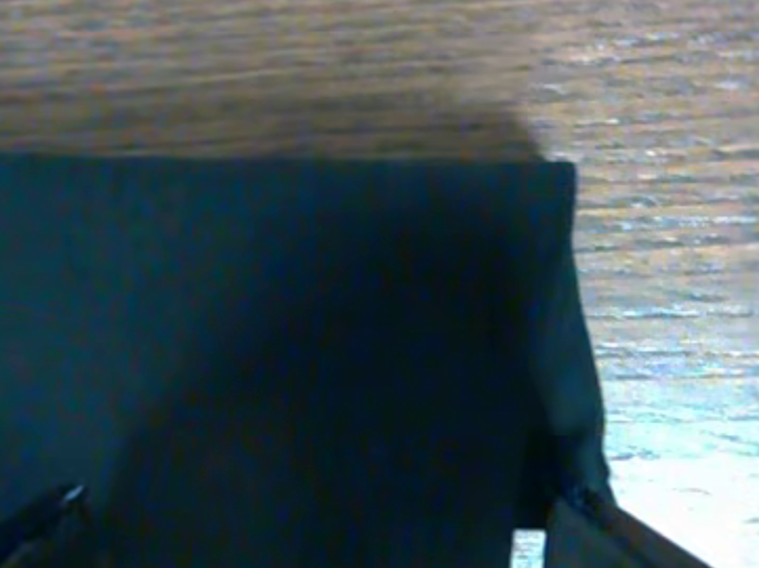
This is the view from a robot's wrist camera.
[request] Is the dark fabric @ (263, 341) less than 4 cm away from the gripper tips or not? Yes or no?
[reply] Yes.
